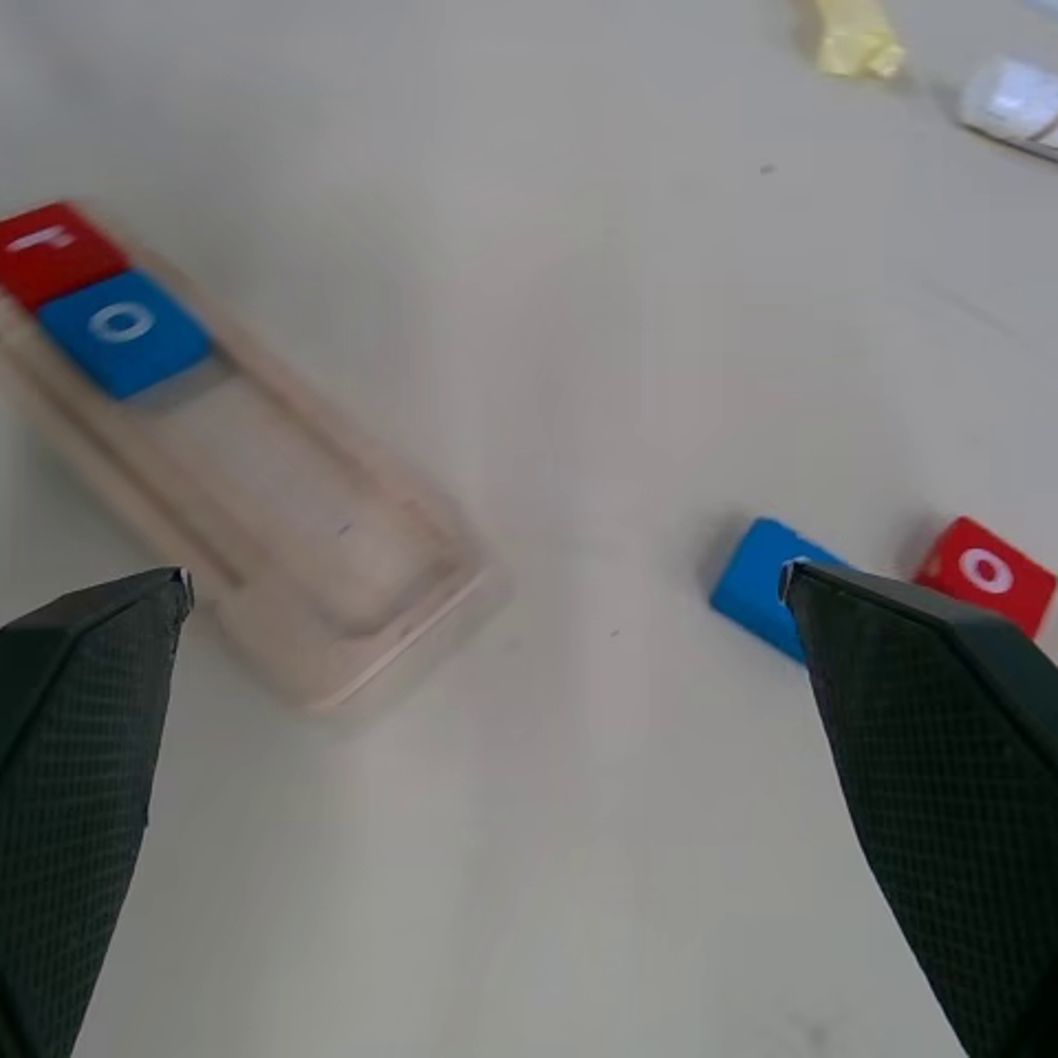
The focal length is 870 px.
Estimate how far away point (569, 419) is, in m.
0.25
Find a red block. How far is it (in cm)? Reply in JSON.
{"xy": [973, 567], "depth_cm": 23.1}
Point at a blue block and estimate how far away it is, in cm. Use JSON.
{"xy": [120, 329], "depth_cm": 23.4}
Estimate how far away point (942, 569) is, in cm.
22.9
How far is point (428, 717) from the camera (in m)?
0.19
